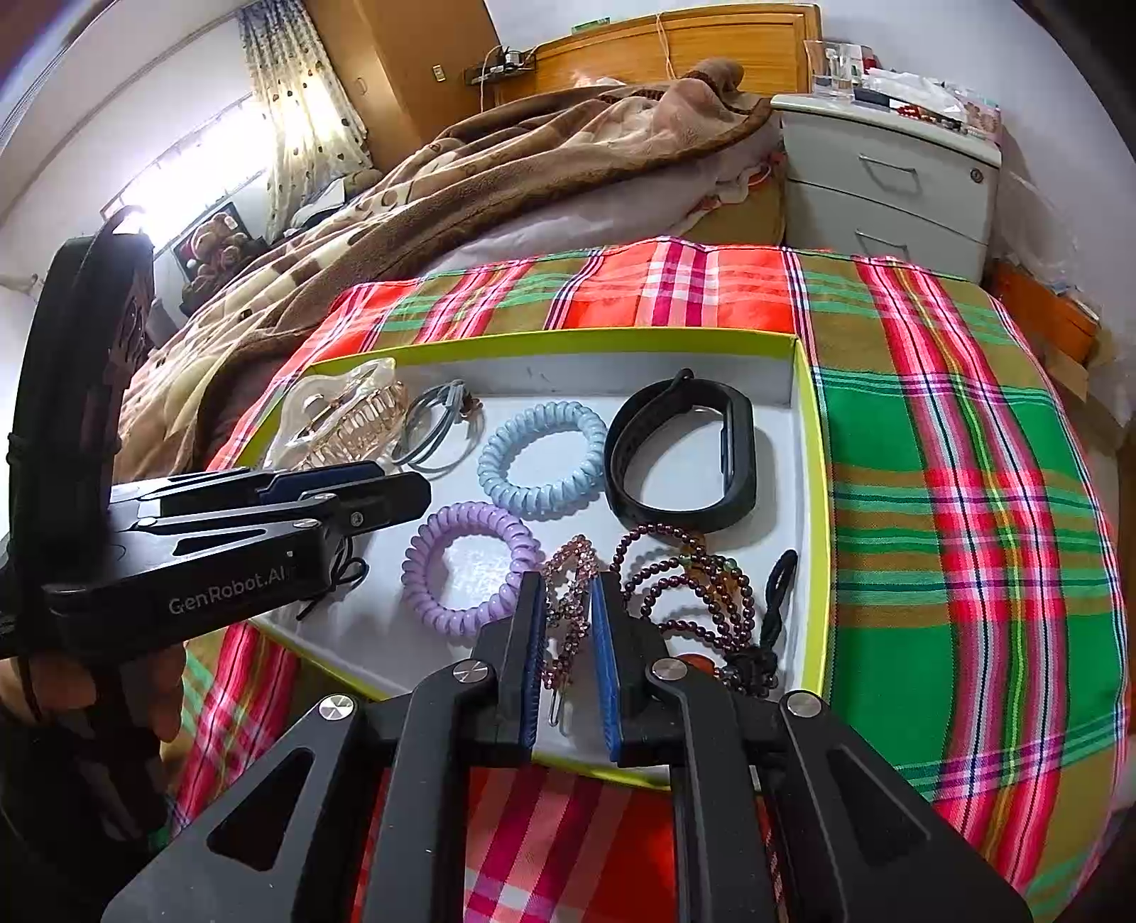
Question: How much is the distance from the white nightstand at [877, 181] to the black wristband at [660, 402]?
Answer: ~70 cm

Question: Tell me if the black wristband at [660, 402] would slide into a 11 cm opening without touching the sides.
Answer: Yes

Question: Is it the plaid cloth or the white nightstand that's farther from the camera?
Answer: The white nightstand

